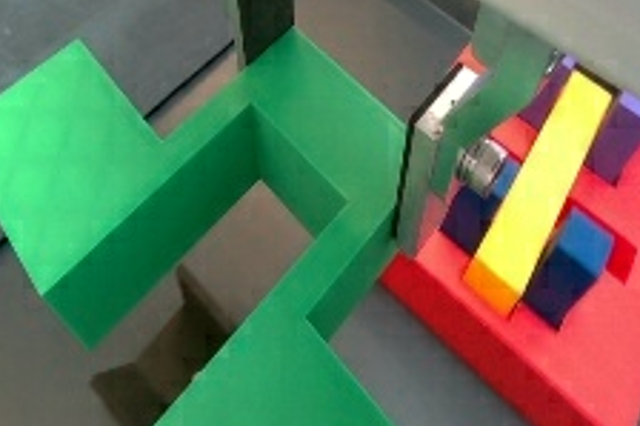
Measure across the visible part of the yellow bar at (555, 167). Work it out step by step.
Real size ≈ 19.9 cm
Opposite edges: (486, 298), (598, 86)
Apparent size = √((598 - 486)² + (298 - 86)²) = 240 px
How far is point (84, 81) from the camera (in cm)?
15.4
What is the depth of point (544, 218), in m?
0.333
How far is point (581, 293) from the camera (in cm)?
29.8
